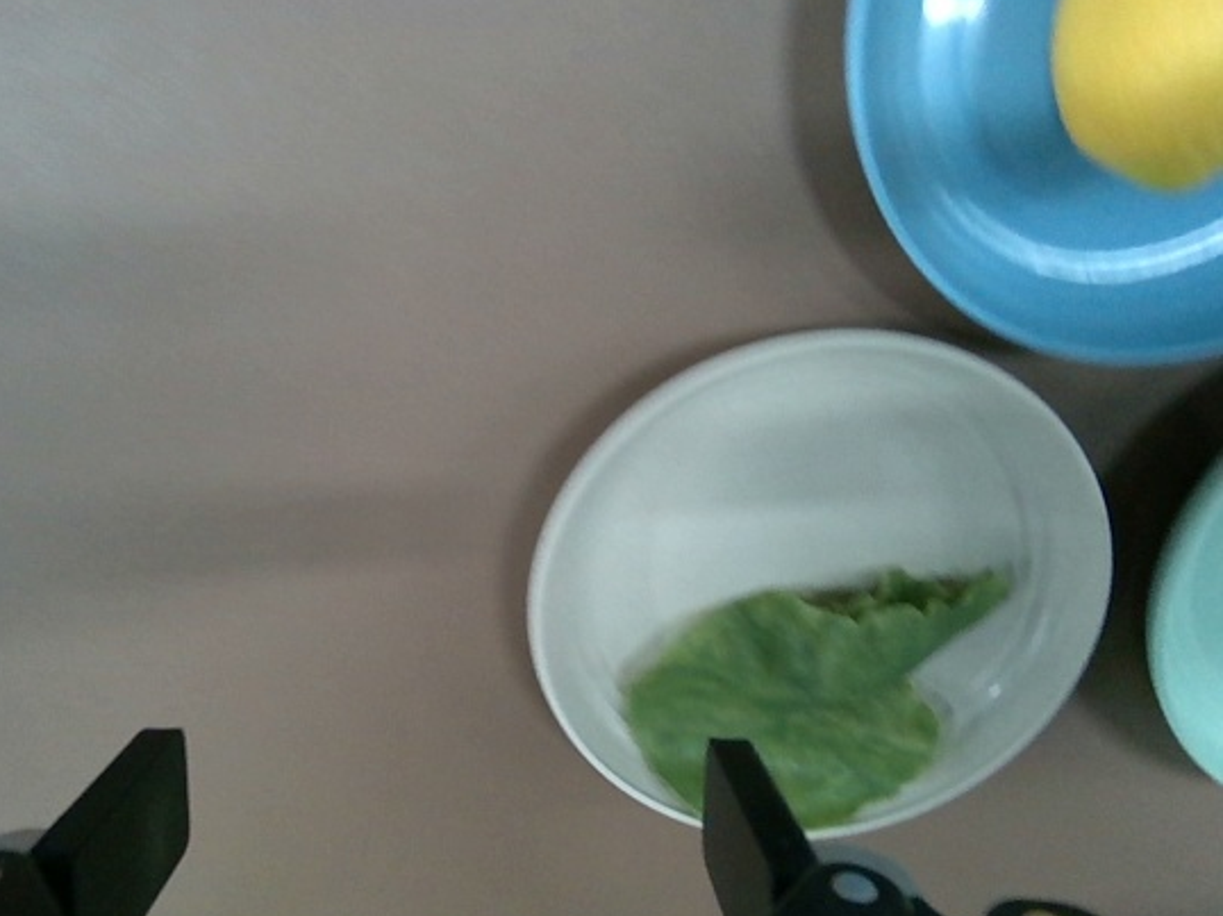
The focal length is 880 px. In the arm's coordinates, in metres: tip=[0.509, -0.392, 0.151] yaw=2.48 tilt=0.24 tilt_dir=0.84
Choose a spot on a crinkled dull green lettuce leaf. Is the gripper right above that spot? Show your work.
Crinkled dull green lettuce leaf: at (801, 673)
Where the gripper would land: (480, 477)
Offset right in the image ≈ 0.116 m
Offset up in the image ≈ -0.073 m
Image right, in the arm's axes = (cos(yaw), sin(yaw)) = (cos(2.48), sin(2.48)) = (-0.789, 0.614)
Image up, in the arm's axes = (-sin(yaw), cos(yaw)) = (-0.614, -0.789)
Move = offset right × image right + offset up × image up = 0.116 × (-0.789, 0.614) + (-0.073) × (-0.614, -0.789) = (-0.047, 0.129) m
Goal = tip + move = (0.509, -0.392) + (-0.047, 0.129) = (0.462, -0.263) m
Length of the move = √((-0.047)² + 0.129²) = 0.137 m
Lined up (within 0.02 m)? 0.137 ≥ 0.02, so no
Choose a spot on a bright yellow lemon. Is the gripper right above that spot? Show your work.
Bright yellow lemon: at (1140, 10)
Where the gripper would land: (480, 477)
Offset right in the image ≈ 0.166 m
Offset up in the image ≈ 0.141 m
Image right, in the arm's axes = (cos(yaw), sin(yaw)) = (cos(2.48), sin(2.48)) = (-0.789, 0.614)
Image up, in the arm's axes = (-sin(yaw), cos(yaw)) = (-0.614, -0.789)
Move = offset right × image right + offset up × image up = 0.166 × (-0.789, 0.614) + 0.141 × (-0.614, -0.789) = (-0.218, -0.009) m
Goal = tip + move = (0.509, -0.392) + (-0.218, -0.009) = (0.291, -0.401) m
Length of the move = √((-0.218)² + (-0.009)²) = 0.218 m
Lined up (within 0.02 m)? 0.218 ≥ 0.02, so no
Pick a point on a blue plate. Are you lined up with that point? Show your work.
Blue plate: at (1078, 264)
Where the gripper would land: (480, 477)
Offset right in the image ≈ 0.192 m
Offset up in the image ≈ 0.074 m
Image right, in the arm's axes = (cos(yaw), sin(yaw)) = (cos(2.48), sin(2.48)) = (-0.789, 0.614)
Image up, in the arm's axes = (-sin(yaw), cos(yaw)) = (-0.614, -0.789)
Move = offset right × image right + offset up × image up = 0.192 × (-0.789, 0.614) + 0.074 × (-0.614, -0.789) = (-0.197, 0.060) m
Goal = tip + move = (0.509, -0.392) + (-0.197, 0.060) = (0.312, -0.332) m
Length of the move = √((-0.197)² + 0.060²) = 0.206 m
Lined up (within 0.02 m)? 0.206 ≥ 0.02, so no
